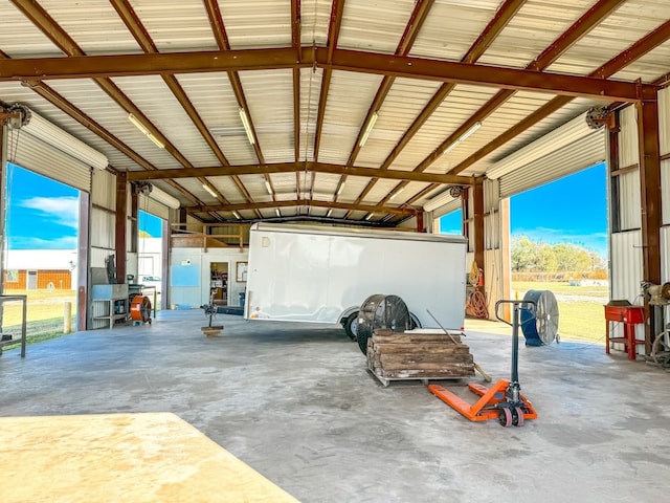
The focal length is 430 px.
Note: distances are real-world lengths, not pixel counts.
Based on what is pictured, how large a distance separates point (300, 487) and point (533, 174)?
11596mm

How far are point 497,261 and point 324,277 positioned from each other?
7.62 meters

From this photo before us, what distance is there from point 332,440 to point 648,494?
2.36 metres

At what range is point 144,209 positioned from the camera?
16891 mm

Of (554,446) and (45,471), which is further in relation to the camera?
(554,446)

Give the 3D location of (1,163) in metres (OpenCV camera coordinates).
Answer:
(-6.57, -1.72, 8.51)

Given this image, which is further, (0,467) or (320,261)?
(320,261)

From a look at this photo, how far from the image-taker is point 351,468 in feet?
10.9

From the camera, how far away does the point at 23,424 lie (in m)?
4.24

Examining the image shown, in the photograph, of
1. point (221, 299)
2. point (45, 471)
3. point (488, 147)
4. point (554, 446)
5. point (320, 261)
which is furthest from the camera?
point (221, 299)

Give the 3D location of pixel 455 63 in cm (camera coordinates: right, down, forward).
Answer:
(215, -334, 767)

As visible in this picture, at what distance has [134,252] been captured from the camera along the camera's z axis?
601 inches

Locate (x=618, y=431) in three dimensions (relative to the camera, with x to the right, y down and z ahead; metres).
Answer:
(2.74, 1.74, 4.18)

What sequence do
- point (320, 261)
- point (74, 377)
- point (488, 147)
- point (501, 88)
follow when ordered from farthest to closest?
point (488, 147)
point (320, 261)
point (501, 88)
point (74, 377)

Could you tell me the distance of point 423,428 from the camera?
4.24m

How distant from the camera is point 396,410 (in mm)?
4809

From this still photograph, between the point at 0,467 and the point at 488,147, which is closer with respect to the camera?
the point at 0,467

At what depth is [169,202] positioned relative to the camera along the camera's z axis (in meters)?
18.4

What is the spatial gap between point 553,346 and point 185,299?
15691 millimetres

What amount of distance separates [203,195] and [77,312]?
8.84 metres

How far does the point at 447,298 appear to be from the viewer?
9852 millimetres

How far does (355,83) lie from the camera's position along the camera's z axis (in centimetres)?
898

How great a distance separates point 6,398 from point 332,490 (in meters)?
4.46
